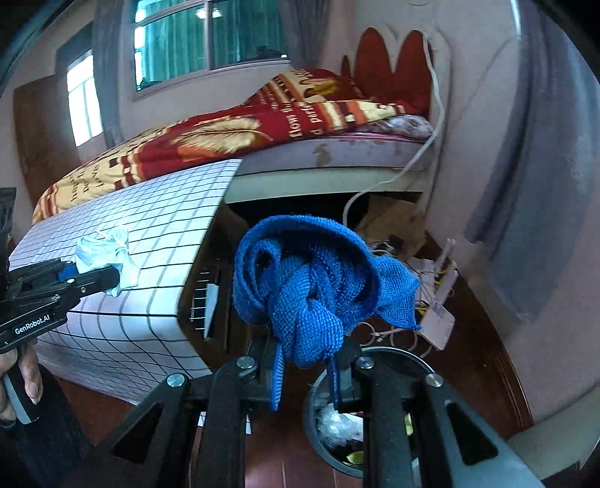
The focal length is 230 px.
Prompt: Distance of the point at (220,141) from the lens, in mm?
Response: Around 598 mm.

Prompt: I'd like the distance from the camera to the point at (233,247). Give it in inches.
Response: The depth is 29 in.

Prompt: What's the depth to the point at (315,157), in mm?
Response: 686 mm or so.

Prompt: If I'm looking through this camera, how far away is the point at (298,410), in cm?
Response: The depth is 50 cm.

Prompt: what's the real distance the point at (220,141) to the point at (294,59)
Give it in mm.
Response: Estimated: 1614 mm.

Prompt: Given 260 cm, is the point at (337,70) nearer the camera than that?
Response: yes

